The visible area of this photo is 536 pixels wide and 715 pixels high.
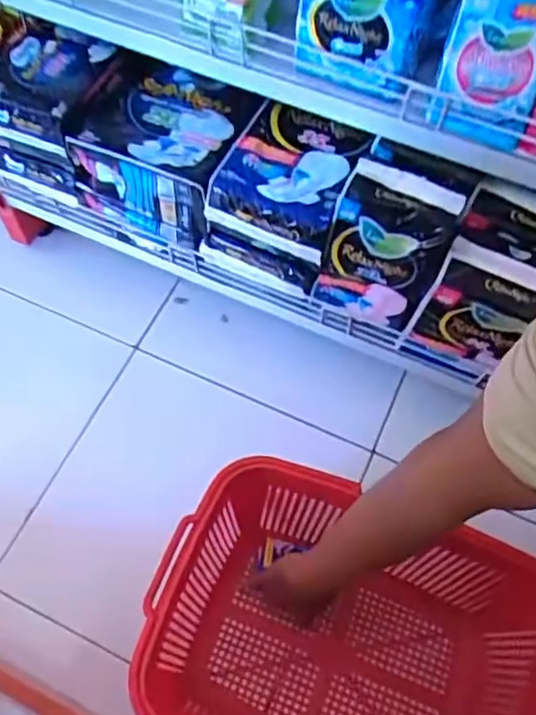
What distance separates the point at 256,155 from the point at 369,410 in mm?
389

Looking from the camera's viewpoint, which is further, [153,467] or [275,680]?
[153,467]

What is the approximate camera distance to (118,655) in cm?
75.3

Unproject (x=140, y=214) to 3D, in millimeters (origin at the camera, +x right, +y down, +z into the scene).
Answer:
(-168, -188, 799)

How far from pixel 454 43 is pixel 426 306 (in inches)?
10.18

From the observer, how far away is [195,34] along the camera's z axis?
2.243ft

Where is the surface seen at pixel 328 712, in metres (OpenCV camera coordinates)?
(0.073, 0.432, 0.719)

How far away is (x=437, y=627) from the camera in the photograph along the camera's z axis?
76.5 centimetres

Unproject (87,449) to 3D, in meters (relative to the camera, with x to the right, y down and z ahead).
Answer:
(-0.268, 0.136, 0.880)

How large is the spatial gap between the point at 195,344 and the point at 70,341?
0.664 ft

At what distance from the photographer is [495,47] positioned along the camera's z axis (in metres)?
0.572

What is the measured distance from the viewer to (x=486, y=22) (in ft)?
1.829

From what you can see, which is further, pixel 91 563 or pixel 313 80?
pixel 91 563

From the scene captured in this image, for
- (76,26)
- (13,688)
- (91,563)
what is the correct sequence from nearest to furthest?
(13,688) < (76,26) < (91,563)

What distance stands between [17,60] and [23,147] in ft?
0.390

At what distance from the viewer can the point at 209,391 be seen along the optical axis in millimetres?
929

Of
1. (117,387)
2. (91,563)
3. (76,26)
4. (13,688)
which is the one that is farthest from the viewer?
(117,387)

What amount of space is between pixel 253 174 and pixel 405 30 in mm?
209

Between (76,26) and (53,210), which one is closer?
(76,26)

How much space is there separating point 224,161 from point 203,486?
1.524ft

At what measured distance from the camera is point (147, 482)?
88.9 centimetres

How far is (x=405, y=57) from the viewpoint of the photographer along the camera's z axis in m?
0.616

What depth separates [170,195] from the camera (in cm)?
74.8
